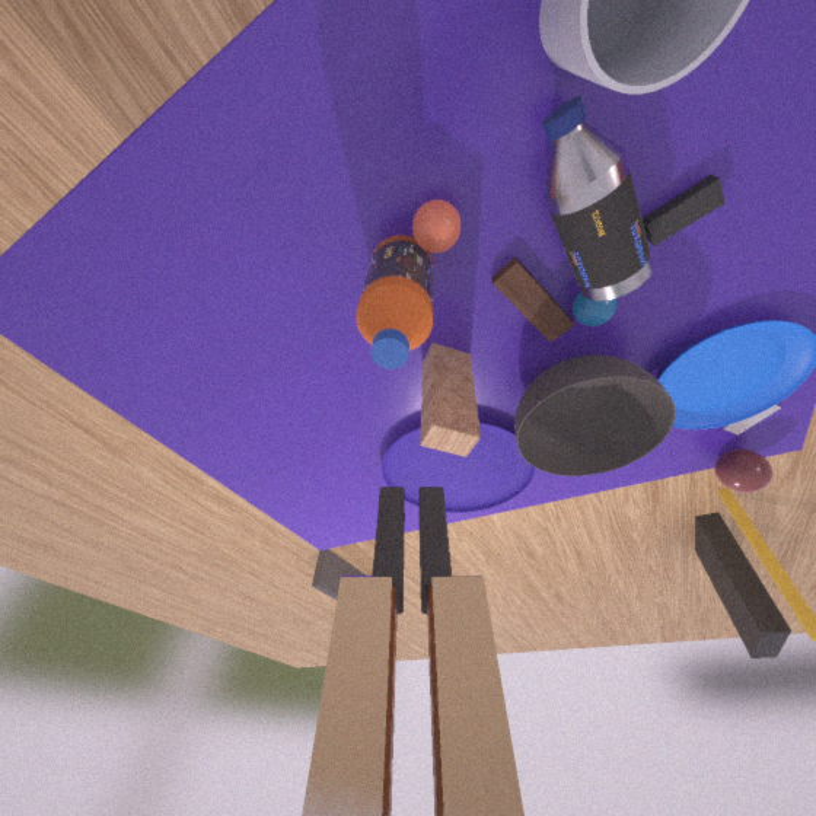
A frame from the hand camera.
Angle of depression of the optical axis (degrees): 46 deg
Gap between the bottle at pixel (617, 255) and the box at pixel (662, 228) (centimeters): 1 centimetre
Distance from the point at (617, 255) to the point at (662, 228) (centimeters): 7 centimetres
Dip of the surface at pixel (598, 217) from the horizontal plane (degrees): 7 deg
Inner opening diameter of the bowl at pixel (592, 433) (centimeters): 18 centimetres
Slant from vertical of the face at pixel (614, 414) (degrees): 41 deg
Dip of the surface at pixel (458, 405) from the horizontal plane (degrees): 90 deg
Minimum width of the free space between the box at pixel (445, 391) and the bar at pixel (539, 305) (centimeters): 8 centimetres
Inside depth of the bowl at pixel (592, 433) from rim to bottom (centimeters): 8 centimetres
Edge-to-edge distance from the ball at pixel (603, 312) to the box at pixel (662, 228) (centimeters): 5 centimetres
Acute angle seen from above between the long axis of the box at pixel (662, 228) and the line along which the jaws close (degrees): 40 deg
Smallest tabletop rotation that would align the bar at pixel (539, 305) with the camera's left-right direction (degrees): 42 deg
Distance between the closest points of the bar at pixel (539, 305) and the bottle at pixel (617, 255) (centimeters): 3 centimetres
